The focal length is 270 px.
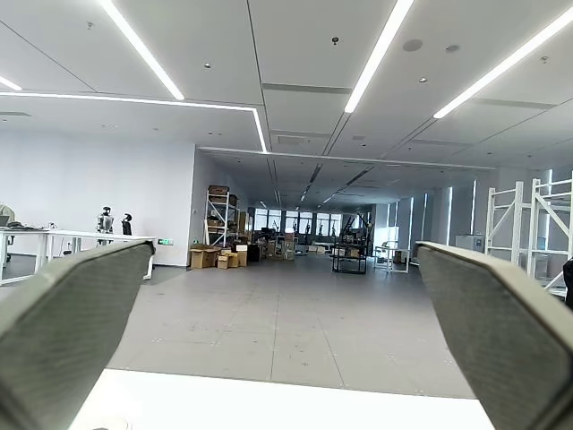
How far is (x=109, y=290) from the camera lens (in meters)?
0.07

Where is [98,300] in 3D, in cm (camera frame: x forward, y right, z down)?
(6.5, -4.5, 1.7)

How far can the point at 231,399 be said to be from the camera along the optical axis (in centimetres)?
39.6

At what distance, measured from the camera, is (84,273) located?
2.35 inches

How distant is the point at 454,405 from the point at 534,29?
254.5cm

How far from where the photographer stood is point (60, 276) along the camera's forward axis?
0.178ft

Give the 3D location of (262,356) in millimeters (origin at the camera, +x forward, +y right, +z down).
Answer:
(1907, -162, 884)

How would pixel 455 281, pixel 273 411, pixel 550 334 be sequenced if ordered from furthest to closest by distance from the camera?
pixel 273 411 → pixel 455 281 → pixel 550 334

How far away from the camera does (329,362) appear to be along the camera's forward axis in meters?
1.89

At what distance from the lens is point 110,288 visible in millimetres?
69

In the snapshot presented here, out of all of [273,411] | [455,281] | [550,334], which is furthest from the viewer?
[273,411]

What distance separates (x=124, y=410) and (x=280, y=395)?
0.700ft

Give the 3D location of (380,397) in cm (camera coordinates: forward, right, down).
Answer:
(42.7, 14.9, 26.1)

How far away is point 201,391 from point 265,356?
1.63 meters

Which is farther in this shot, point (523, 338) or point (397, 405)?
point (397, 405)

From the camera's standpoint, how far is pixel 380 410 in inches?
15.53

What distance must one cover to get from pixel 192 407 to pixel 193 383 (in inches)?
2.19

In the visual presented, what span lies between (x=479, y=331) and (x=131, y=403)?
457mm

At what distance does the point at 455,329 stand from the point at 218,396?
42.3cm

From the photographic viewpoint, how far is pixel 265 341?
2.14 metres

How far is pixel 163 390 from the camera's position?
1.340 ft

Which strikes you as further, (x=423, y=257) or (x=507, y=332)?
(x=423, y=257)

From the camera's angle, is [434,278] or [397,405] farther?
[397,405]
